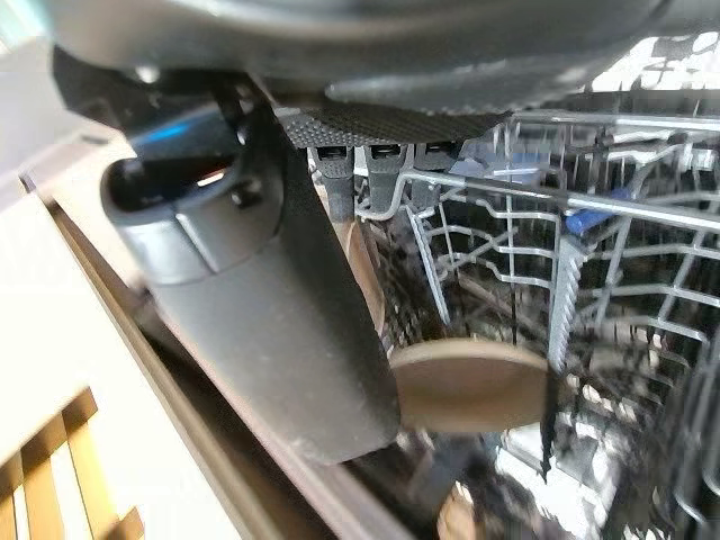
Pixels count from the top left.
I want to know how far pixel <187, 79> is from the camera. Pixel <187, 79> sits about 4.7 centimeters away.
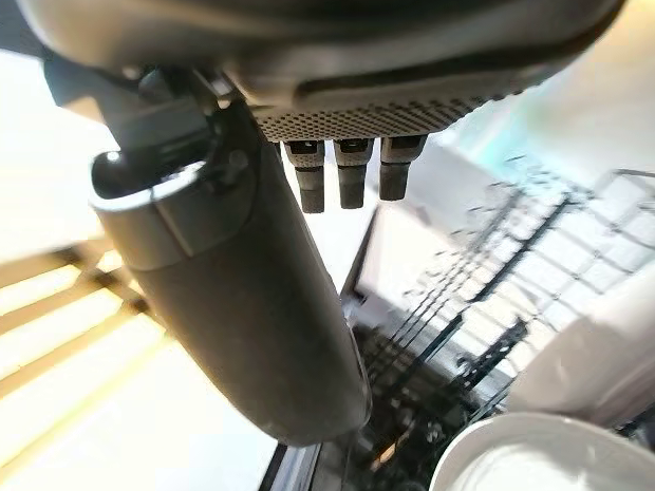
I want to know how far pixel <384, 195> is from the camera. Pixel <384, 195> sits about 16.7 centimeters away.
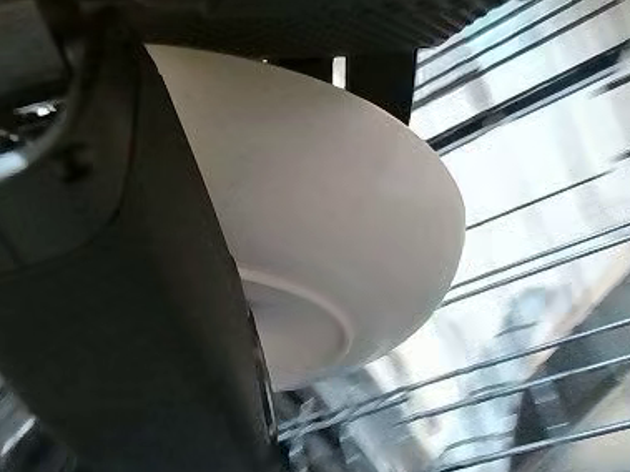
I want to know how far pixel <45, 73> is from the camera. Pixel <45, 73> sits about 4.7 centimeters away.
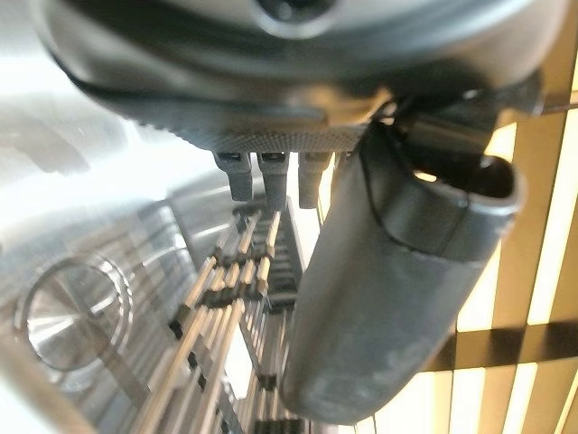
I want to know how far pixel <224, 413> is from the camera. Pixel <224, 413> sits about 25.0 centimeters away.
